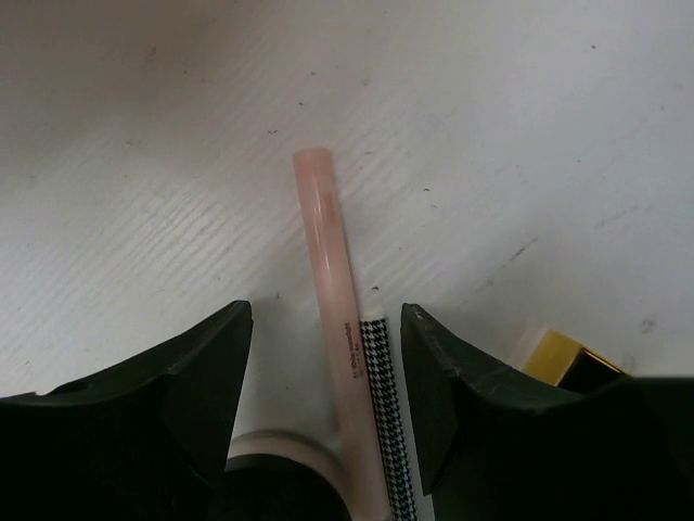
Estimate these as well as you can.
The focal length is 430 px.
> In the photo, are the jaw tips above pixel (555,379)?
yes
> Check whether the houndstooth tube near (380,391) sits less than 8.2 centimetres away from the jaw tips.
yes
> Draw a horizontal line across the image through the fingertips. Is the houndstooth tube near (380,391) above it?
no
